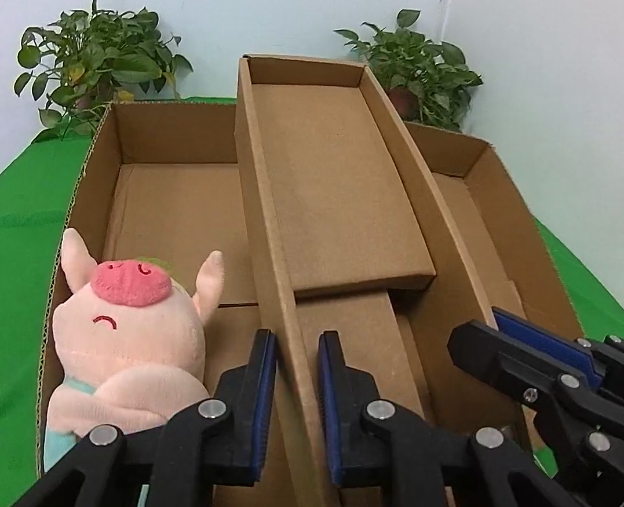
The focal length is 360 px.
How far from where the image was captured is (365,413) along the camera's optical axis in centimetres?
7.4

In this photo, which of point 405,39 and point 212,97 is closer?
point 405,39

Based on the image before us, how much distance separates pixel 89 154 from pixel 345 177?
209 mm

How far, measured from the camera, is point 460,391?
13.4 centimetres

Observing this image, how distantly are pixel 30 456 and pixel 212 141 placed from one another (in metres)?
0.34

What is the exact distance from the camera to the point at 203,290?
0.682 feet

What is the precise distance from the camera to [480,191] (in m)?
0.43

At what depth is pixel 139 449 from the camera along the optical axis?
0.208 feet

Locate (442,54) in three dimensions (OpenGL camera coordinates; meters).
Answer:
(0.404, 0.604, -0.912)

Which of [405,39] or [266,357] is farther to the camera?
[405,39]

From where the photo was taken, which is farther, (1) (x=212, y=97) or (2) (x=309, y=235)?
(1) (x=212, y=97)

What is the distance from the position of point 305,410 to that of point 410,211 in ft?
0.34

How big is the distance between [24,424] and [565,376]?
13.76 inches

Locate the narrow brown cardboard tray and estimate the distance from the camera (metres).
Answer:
(341, 187), 0.156 metres

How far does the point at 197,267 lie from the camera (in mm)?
279

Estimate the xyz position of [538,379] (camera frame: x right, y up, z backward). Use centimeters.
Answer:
(7.2, -4.0, -9.2)

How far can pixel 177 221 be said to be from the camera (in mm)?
304

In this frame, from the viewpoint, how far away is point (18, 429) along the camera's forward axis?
0.19 meters
